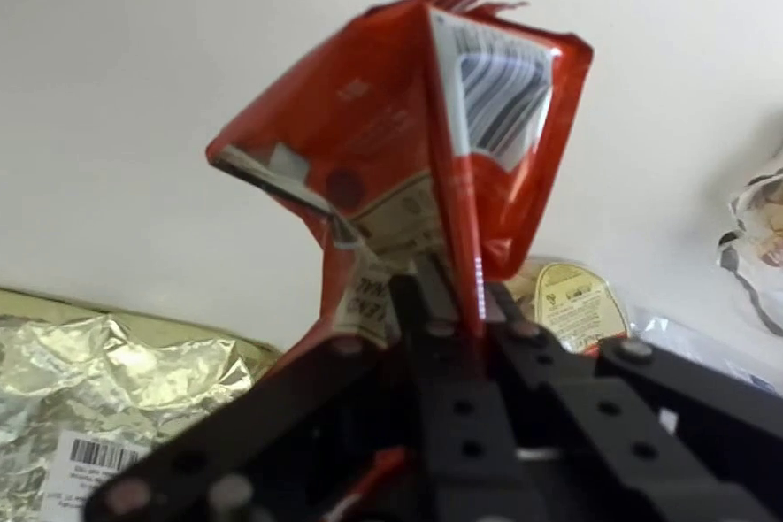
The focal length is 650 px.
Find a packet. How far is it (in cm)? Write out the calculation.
Pixel: (408, 144)
Edge pixels: (364, 12), (480, 312)
Size in pixels = sqrt((480 - 364)^2 + (312 - 12)^2) = 322 px
Actual size ≈ 6.8 cm
Depth = focal length * actual size / size in pixels = 650 * 6.8 / 322 = 13.7 cm
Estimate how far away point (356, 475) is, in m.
0.122
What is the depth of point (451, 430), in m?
0.093
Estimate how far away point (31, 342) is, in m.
0.402
